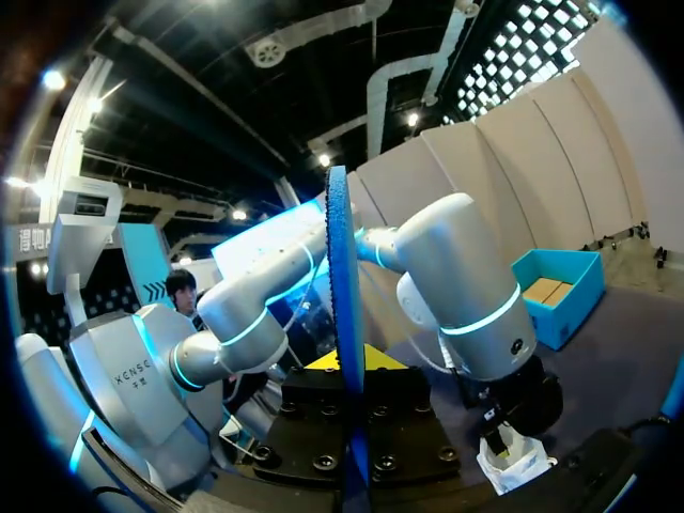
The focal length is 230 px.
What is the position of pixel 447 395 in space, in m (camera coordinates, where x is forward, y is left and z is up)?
(0.526, -0.256, -0.380)

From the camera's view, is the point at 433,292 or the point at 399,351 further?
the point at 399,351

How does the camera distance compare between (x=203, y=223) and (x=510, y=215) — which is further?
(x=203, y=223)

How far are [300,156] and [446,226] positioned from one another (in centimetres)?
571.3

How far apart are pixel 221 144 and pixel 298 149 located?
2026 mm

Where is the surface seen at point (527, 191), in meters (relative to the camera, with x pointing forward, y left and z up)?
(1.750, -1.750, 0.733)

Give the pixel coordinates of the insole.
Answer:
(340, 300)

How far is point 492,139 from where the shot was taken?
1769 millimetres

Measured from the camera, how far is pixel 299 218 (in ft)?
6.202

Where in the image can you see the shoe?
[512,461]

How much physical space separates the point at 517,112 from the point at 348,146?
4384 millimetres

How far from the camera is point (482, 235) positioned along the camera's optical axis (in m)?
0.176

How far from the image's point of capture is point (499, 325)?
0.548 ft

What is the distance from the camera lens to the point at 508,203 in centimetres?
181.9

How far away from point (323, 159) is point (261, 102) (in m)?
2.482

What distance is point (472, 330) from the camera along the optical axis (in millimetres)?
177

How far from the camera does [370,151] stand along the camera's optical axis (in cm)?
519.5

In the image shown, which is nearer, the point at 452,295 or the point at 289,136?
the point at 452,295

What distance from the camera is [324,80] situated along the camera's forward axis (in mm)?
2987
